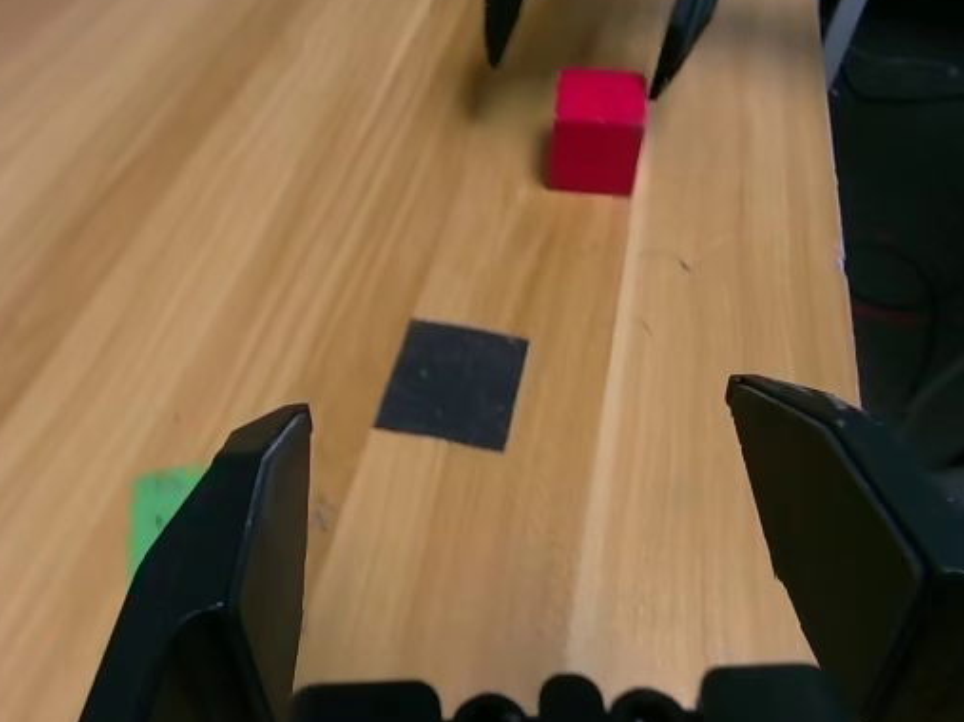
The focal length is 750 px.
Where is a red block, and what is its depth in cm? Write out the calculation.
Position in the image: (601, 101)
Edges: (591, 191), (606, 71)
Span in the image = √((606 − 591)² + (191 − 71)²) = 121 px
Real span ≈ 5.3 cm
Depth = focal length × real span / span in the image = 750 × 5.3 / 121 = 32.9 cm
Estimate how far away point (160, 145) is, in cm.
38.3
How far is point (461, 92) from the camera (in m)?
0.40
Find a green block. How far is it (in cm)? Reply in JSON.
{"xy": [160, 491], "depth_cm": 21.4}
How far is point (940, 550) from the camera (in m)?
0.07
